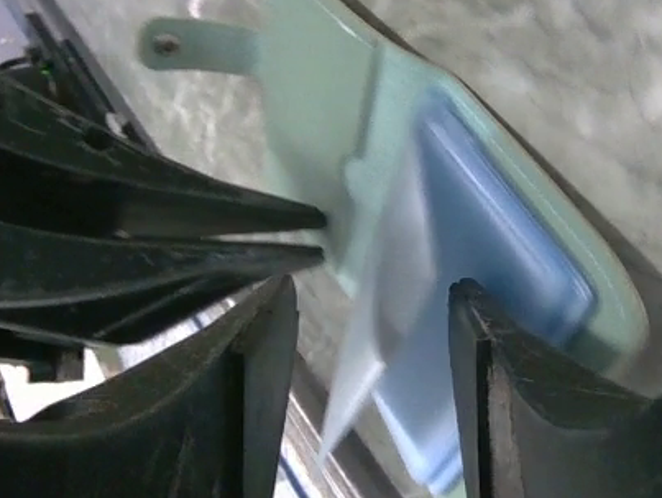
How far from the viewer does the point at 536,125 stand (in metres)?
0.14

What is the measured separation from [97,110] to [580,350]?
435 mm

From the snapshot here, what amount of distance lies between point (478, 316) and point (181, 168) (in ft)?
0.40

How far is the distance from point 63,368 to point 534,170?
0.17 meters

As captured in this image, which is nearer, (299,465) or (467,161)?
(467,161)

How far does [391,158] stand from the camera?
7.35 inches

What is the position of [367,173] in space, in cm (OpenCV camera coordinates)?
(1.2, -2.4, 20.3)

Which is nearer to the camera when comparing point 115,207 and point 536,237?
point 536,237

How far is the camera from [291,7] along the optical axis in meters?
0.21

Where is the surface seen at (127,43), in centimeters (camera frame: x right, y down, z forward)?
(-12.1, -12.3, 39.1)

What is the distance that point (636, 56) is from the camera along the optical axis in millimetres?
115

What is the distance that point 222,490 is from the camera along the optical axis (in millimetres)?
89

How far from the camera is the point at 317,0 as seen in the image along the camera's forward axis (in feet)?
0.64

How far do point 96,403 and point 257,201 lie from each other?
14.6 centimetres

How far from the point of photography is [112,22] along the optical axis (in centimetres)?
40.6

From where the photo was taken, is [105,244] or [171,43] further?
[171,43]

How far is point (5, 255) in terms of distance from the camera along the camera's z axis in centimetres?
16.6

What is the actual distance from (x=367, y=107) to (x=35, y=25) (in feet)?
1.63

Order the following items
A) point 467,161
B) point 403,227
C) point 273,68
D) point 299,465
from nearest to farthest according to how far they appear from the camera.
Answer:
point 467,161, point 403,227, point 273,68, point 299,465

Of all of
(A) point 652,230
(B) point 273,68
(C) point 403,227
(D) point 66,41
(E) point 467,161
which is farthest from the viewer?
(D) point 66,41

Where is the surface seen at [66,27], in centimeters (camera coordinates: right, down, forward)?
(-21.0, -17.7, 52.5)

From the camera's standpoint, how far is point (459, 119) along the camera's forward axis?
0.16 m

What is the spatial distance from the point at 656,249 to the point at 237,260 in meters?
0.13
